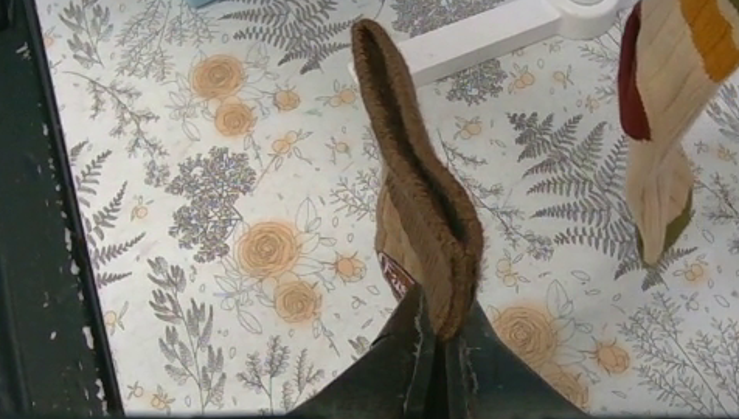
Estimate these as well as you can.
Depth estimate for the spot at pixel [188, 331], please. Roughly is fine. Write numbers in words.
four hundred twenty-eight millimetres

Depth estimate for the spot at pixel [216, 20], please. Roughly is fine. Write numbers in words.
five hundred thirty-seven millimetres

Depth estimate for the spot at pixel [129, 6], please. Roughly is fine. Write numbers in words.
five hundred fifty millimetres

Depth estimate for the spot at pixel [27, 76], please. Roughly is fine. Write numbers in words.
five hundred twenty-six millimetres

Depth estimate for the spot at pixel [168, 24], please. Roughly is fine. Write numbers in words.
five hundred forty millimetres

